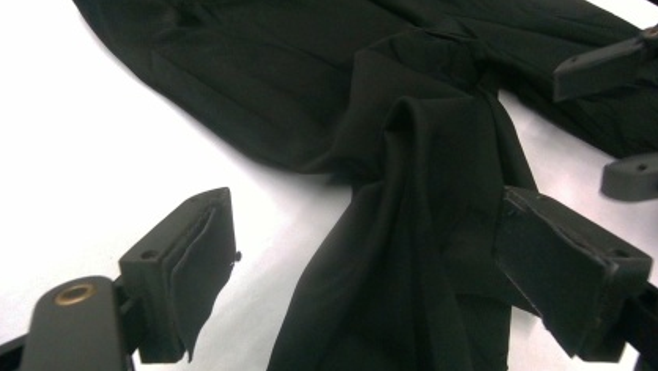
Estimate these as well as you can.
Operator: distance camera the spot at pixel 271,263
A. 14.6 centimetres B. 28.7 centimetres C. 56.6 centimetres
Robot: A. 14.6 centimetres
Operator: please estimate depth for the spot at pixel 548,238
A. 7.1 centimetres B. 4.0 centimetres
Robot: A. 7.1 centimetres
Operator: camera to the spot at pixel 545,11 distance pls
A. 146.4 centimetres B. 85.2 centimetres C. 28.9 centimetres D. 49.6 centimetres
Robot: C. 28.9 centimetres
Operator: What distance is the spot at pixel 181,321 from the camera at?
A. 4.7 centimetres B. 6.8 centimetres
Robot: B. 6.8 centimetres
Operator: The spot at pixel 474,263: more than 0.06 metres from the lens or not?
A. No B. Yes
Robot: B. Yes
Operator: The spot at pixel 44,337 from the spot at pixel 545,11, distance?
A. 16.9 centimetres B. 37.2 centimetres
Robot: B. 37.2 centimetres
